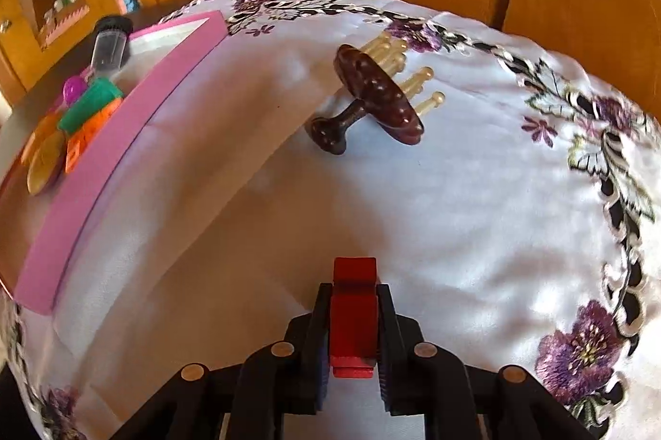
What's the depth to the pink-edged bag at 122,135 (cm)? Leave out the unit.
15.2
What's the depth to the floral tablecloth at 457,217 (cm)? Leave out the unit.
14.1
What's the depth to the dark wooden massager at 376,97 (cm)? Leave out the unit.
12.4
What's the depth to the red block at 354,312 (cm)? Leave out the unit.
9.7
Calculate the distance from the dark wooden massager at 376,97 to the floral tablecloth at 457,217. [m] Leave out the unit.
0.070
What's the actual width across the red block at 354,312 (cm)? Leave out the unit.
1.6
